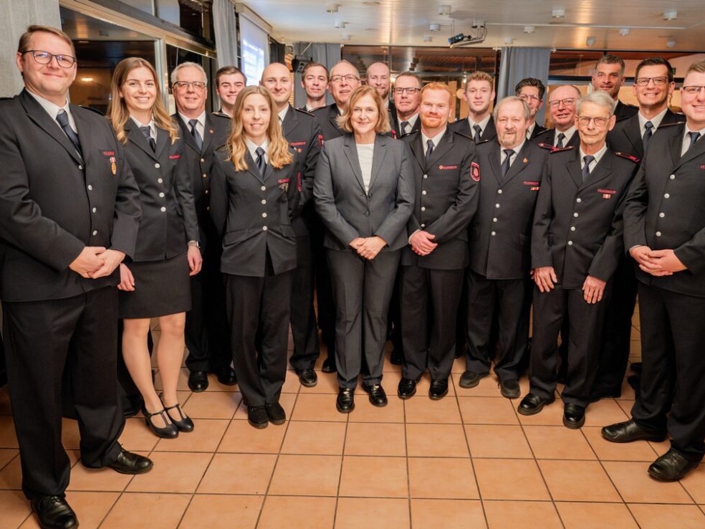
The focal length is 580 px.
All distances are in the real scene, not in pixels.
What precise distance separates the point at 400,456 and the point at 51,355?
1.66m

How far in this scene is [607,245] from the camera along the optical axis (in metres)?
3.00

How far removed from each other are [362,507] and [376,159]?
1.80 meters

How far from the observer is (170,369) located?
3194 millimetres

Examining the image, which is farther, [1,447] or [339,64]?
[339,64]

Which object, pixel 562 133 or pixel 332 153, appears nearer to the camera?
pixel 332 153

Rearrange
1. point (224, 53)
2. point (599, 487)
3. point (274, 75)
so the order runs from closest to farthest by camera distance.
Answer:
1. point (599, 487)
2. point (274, 75)
3. point (224, 53)

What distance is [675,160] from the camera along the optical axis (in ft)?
8.86

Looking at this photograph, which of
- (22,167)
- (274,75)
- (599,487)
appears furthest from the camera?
(274,75)

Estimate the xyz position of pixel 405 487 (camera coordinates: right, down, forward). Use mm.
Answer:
(243, 1023, 2680)

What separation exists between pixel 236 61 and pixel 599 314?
288 inches

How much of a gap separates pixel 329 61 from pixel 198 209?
10949 mm

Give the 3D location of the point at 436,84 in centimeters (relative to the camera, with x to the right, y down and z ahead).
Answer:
(48, -102, 329)

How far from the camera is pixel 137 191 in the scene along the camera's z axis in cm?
269

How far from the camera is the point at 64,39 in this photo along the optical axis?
2.28 metres

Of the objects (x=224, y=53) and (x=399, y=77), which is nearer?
(x=399, y=77)

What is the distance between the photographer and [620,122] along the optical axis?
3475 millimetres

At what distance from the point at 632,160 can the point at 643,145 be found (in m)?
0.38

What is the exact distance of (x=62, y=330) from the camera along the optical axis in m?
2.40

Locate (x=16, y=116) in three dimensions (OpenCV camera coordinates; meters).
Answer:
(-1.26, -0.55, 2.22)

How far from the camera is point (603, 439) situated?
3.10 meters

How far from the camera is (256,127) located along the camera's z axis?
3.02 metres

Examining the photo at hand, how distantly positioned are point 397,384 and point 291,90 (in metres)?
2.12
